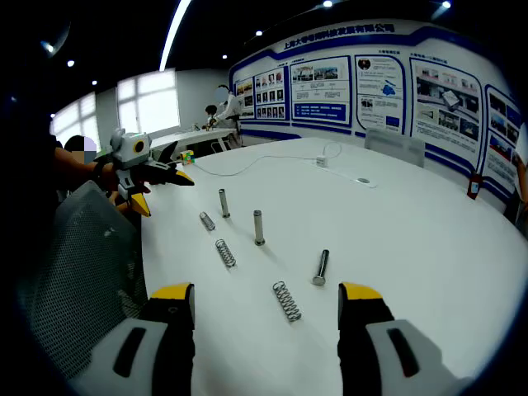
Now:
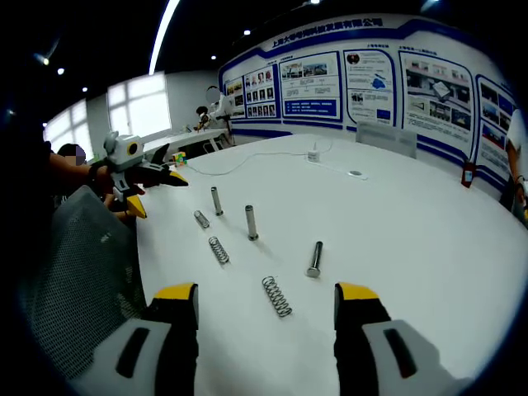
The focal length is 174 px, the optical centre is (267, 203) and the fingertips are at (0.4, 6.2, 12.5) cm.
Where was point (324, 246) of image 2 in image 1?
[330, 254]
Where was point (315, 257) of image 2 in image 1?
[321, 266]
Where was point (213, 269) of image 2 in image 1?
[218, 272]
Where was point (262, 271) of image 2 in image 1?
[268, 277]
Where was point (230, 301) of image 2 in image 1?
[235, 305]
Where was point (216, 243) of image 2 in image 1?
[223, 246]
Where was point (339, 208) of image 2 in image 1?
[346, 216]
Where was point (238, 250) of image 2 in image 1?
[243, 254]
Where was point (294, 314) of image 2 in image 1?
[302, 320]
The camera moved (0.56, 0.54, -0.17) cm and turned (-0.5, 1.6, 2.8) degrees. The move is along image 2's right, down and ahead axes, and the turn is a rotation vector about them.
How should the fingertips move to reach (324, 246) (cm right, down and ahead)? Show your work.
In image 1: (330, 254)
Lens distortion: small
Corrected for the turn = (330, 254) rotated by (0.5, -1.6, -2.8) degrees = (327, 249)
Parallax in x = 327 - 324 = 3 px, too small to triangulate
Estimated depth ≈ 24.6 cm
Right of the camera ≈ 8.7 cm
Down from the camera ≈ 6.5 cm
From the fingertips = (right, down, depth) - fingertips = (8.7, 6.5, 24.6) - (0.4, 6.2, 12.5) = (8.3, 0.3, 12.1) cm
Would closing now pinch that exact spot? no
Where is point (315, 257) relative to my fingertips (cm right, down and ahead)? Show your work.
In image 1: (321, 266)
Lens distortion: small
Corrected for the turn = (321, 266) rotated by (0.5, -1.6, -2.8) degrees = (318, 261)
Parallax in y = 261 - 257 = 4 px, too small to triangulate
Estimated depth ≈ 21.5 cm
Right of the camera ≈ 6.4 cm
Down from the camera ≈ 7.2 cm
From the fingertips = (right, down, depth) - fingertips = (6.4, 7.2, 21.5) - (0.4, 6.2, 12.5) = (6.0, 1.0, 9.0) cm
Would closing now pinch that exact spot? no
